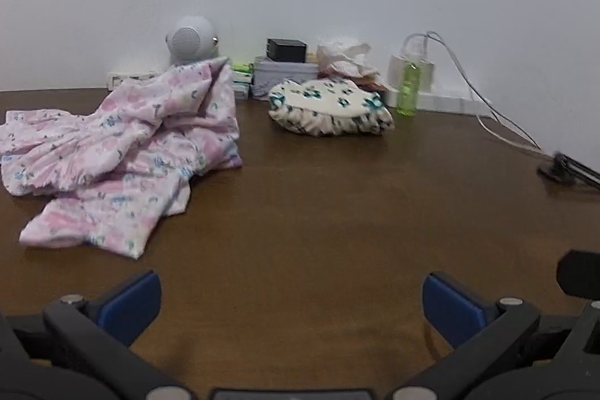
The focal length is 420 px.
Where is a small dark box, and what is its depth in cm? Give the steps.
Position in the image: (279, 49)
Endpoints: (266, 49), (306, 52)
Size in pixels = √((306 − 266)² + (52 − 49)²) = 40 px
Real size ≈ 6.6 cm
Distance from the camera = focal length × real size / size in pixels = 420 × 6.6 / 40 = 69.3 cm
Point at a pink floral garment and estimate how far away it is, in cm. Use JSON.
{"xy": [119, 167], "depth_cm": 34.3}
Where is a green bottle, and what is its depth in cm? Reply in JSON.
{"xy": [407, 98], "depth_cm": 68.3}
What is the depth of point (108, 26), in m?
0.661
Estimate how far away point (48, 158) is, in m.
0.336
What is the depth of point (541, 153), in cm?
58.8
